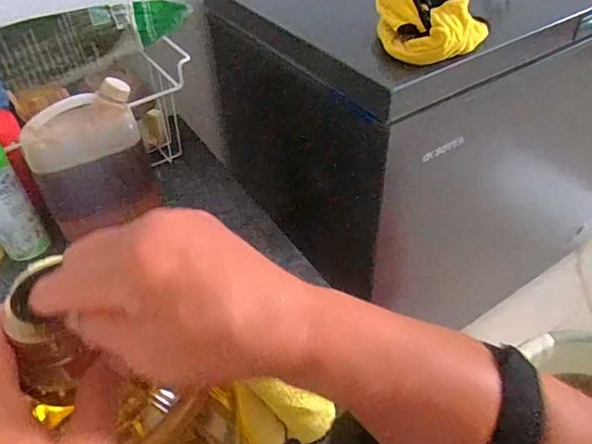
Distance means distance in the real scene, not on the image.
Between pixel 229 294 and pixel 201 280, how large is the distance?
1.2 cm

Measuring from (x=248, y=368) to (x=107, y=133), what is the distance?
0.569 m

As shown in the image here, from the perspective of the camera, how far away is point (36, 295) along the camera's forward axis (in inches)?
8.18

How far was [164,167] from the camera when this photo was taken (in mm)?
890

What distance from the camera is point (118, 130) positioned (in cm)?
67.9

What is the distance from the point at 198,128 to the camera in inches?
46.62

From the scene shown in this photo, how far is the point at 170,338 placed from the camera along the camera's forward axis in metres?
0.184

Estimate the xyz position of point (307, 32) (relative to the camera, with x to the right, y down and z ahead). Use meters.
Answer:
(0.028, -0.497, 1.255)

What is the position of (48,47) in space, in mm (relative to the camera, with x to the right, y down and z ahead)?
(-441, -311, 832)

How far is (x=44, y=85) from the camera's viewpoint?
849mm

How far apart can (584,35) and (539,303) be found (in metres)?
0.991

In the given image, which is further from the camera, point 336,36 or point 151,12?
point 336,36

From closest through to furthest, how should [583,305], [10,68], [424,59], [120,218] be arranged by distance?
[424,59] < [120,218] < [10,68] < [583,305]

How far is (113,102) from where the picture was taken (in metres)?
0.666

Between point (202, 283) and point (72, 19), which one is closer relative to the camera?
point (202, 283)

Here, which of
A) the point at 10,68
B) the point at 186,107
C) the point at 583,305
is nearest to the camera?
the point at 10,68

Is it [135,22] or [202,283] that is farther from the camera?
[135,22]

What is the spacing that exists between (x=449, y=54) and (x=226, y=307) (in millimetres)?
554

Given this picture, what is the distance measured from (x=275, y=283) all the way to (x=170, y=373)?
0.056 metres

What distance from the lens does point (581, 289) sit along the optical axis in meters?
1.464

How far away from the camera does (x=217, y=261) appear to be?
19.9 centimetres

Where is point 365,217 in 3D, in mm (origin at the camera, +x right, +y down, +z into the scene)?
(105, -8, 756)

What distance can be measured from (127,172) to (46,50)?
33.1 centimetres
